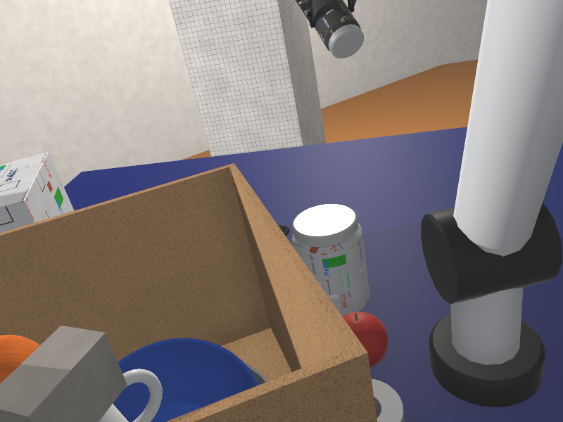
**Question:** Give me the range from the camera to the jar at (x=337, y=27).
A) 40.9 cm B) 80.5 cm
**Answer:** B)

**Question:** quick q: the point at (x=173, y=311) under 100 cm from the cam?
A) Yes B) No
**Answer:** A)

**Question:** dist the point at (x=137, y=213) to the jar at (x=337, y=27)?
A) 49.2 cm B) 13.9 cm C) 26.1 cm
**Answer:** A)

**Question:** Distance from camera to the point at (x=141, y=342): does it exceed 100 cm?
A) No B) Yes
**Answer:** A)

